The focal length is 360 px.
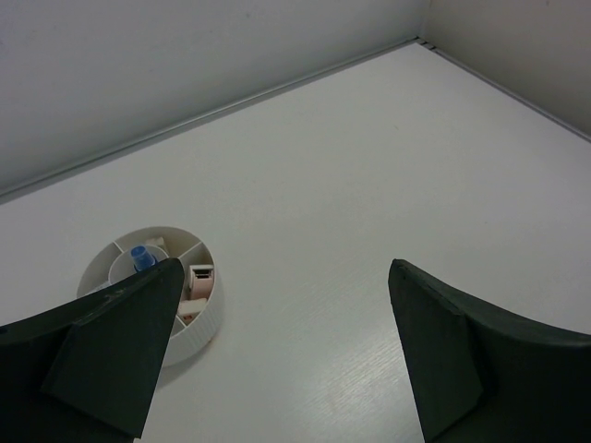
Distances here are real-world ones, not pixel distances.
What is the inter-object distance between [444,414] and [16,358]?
3.83 inches

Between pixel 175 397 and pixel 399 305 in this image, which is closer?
pixel 399 305

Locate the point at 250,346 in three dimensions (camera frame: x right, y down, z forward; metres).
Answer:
(-0.057, 0.145, 0.436)

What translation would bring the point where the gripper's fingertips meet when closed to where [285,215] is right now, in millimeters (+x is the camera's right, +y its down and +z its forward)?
(-13, -33, 404)

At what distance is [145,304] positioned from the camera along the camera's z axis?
115mm

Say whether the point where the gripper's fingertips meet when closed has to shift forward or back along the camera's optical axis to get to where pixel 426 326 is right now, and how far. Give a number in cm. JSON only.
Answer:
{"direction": "back", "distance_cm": 4.3}

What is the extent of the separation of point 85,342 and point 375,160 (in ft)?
1.94

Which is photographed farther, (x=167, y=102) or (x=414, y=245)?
(x=167, y=102)

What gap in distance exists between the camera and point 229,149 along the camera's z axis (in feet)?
2.10

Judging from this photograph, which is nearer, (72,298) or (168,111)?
(72,298)

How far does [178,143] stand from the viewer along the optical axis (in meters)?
0.65

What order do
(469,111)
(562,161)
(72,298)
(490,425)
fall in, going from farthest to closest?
(469,111) → (562,161) → (72,298) → (490,425)

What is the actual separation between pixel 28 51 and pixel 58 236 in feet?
0.90

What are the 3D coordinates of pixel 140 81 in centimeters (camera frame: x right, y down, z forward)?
(-28.0, -25.8, 63.8)

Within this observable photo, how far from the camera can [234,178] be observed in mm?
599

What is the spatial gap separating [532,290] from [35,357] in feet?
1.82

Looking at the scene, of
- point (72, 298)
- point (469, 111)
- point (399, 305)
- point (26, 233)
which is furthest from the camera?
point (469, 111)

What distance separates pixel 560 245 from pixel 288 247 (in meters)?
0.40

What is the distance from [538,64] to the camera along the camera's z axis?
2.514 feet

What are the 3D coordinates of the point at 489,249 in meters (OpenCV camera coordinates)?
(0.278, 0.034, 0.519)

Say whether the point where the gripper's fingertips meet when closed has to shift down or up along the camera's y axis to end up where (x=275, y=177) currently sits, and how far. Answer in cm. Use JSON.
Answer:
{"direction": "up", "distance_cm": 9.7}

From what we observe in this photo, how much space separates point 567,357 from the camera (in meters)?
0.05

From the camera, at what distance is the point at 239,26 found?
672 mm

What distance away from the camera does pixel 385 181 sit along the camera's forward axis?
0.60 meters

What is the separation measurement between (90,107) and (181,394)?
0.51 meters

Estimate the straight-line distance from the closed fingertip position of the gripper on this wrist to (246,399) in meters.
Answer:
0.31

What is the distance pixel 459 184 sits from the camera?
23.39 inches
